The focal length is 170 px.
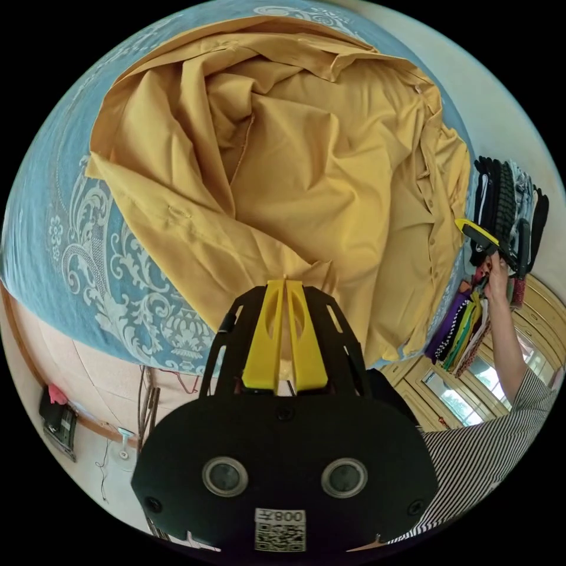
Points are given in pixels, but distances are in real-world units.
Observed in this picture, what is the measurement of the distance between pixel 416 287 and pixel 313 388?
44.6cm

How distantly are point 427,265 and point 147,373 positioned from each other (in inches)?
68.20

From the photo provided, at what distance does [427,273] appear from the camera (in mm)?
347

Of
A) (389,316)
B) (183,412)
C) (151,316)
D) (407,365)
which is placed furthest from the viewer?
(407,365)

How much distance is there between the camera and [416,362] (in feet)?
4.426

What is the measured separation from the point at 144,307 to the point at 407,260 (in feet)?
1.562

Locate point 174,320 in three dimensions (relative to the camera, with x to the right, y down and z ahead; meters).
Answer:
(-0.149, 0.044, 0.192)

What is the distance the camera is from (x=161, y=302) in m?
0.177

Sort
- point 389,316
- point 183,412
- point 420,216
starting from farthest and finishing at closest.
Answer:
point 389,316
point 420,216
point 183,412

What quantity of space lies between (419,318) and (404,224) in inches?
13.77

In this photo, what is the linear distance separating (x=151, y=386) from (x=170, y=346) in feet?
4.759

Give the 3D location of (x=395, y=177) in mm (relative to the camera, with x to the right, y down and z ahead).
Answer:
(187, -186, 205)

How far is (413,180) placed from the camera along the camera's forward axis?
214 millimetres

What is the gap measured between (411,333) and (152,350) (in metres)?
0.685

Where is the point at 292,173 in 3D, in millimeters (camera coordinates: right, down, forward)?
(9, -132, 165)

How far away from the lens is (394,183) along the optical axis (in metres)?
0.208

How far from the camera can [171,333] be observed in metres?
0.198

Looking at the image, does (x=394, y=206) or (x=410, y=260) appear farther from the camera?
(x=410, y=260)

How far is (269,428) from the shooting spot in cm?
4.3

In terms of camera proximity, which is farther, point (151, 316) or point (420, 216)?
point (420, 216)

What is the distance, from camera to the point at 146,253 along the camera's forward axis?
0.491ft

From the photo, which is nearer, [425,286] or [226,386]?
[226,386]

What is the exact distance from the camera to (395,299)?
33.3 centimetres
